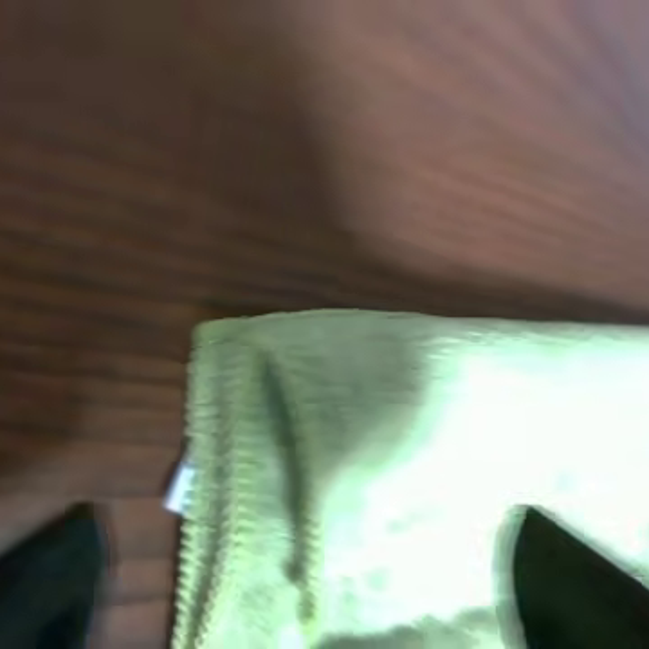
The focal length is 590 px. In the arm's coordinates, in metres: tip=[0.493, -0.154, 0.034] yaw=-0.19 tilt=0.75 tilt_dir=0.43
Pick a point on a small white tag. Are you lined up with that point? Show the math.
Small white tag: at (184, 471)
Spot straight below the gripper: (192, 477)
Gap right in the picture ≈ 0.000 m
Gap up in the picture ≈ 0.001 m
Picture right, in the arm's axes = (cos(yaw), sin(yaw)) = (cos(-0.19), sin(-0.19)) = (0.982, -0.189)
Picture up, in the arm's axes = (-sin(yaw), cos(yaw)) = (0.189, 0.982)
Move = gap right × picture right + gap up × picture up = 0.000 × (0.982, -0.189) + 0.001 × (0.189, 0.982) = (0.000, 0.001) m
Target = tip + move = (0.493, -0.154) + (0.000, 0.001) = (0.493, -0.153) m
Distance to move = √(0.000² + 0.001²) = 0.001 m
Lined up (within 0.02 m)? 0.001 < 0.02, so yes
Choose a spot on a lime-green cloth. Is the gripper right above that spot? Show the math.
Lime-green cloth: at (386, 424)
Spot straight below the gripper: (192, 477)
Gap right in the picture ≈ 0.039 m
Gap up in the picture ≈ 0.011 m
Picture right, in the arm's axes = (cos(yaw), sin(yaw)) = (cos(-0.19), sin(-0.19)) = (0.982, -0.189)
Picture up, in the arm's axes = (-sin(yaw), cos(yaw)) = (0.189, 0.982)
Move = gap right × picture right + gap up × picture up = 0.039 × (0.982, -0.189) + 0.011 × (0.189, 0.982) = (0.040, 0.003) m
Target = tip + move = (0.493, -0.154) + (0.040, 0.003) = (0.533, -0.151) m
Distance to move = √(0.040² + 0.003²) = 0.040 m
Lined up (within 0.02 m)? 0.040 ≥ 0.02, so no
